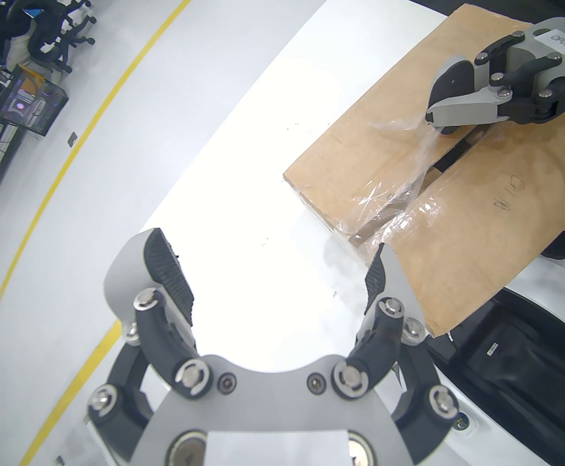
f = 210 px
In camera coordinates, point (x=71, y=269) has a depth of 154.1 cm.
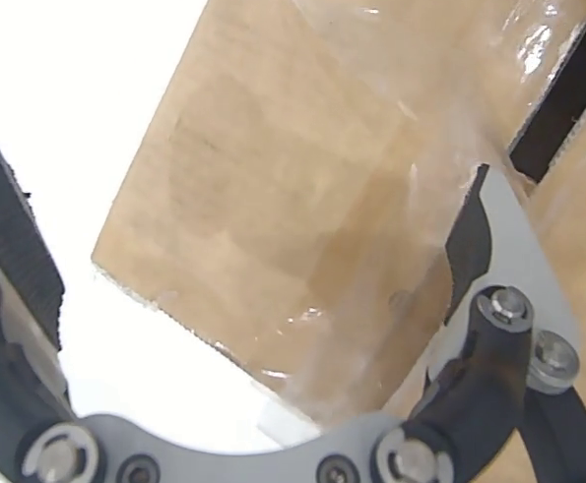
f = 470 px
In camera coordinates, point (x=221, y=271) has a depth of 19.1 cm.
